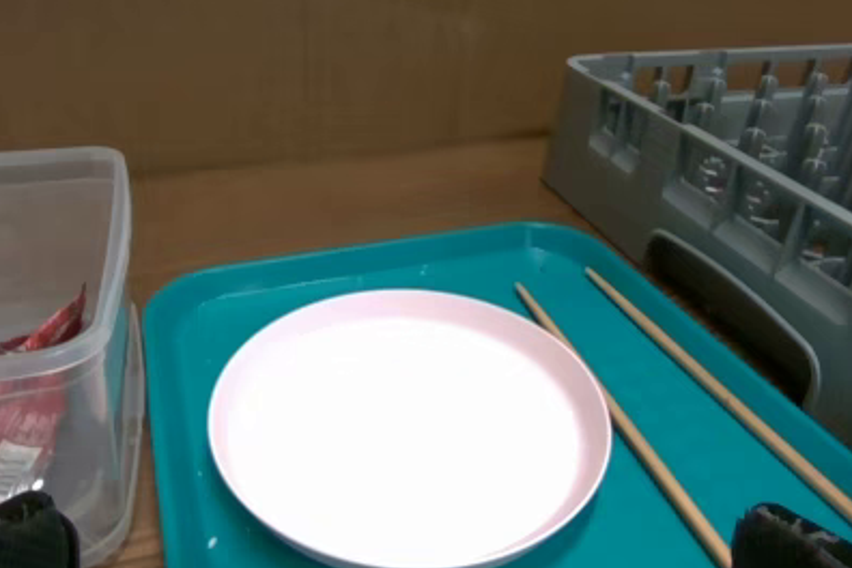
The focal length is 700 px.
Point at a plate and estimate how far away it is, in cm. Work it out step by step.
Pixel: (412, 422)
Endpoints: (209, 435), (609, 435)
Apparent size = 609 - 209 = 400 px
Physical size ~ 18.3 cm
Distance from the camera = focal length * physical size / apparent size = 700 * 18.3 / 400 = 32.0 cm
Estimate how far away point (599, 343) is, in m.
0.411
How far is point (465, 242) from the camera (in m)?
0.486
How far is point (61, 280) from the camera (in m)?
0.389
